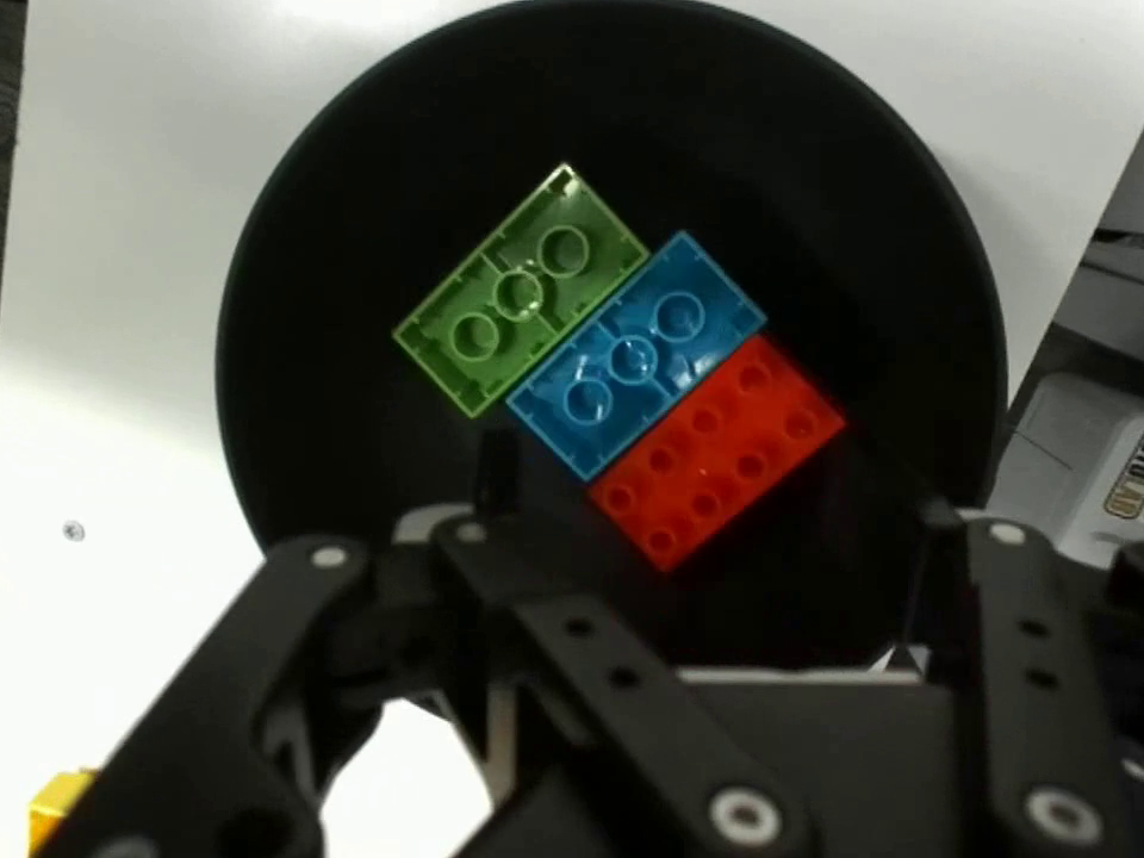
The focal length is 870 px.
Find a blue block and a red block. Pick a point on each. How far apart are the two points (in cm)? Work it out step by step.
Blue block: pixel (676, 319), depth ~ 21.3 cm
Red block: pixel (756, 418), depth ~ 21.0 cm
Offset in the image plane ~ 3.0 cm
Depth offset = 21.3 - 21.0 = 0.3 cm
Distance = sqrt(offset in the image plane**2 + depth offset**2) = sqrt(3.0**2 + 0.3**2) = 3.0 cm
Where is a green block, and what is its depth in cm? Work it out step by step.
Position in the image: (559, 254)
Opposite edges: (432, 376), (608, 208)
Apparent size = sqrt((608 - 432)**2 + (376 - 208)**2) = 243 px
True size ~ 6.1 cm
Depth = focal length * true size / apparent size = 870 * 6.1 / 243 = 21.8 cm
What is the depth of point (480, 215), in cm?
23.2
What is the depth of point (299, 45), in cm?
23.9
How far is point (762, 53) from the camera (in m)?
0.17
